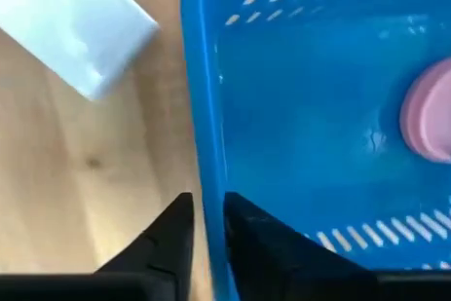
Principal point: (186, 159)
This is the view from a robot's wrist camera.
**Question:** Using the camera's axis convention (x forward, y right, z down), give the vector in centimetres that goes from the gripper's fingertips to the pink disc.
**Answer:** 1.5, 9.5, -3.6

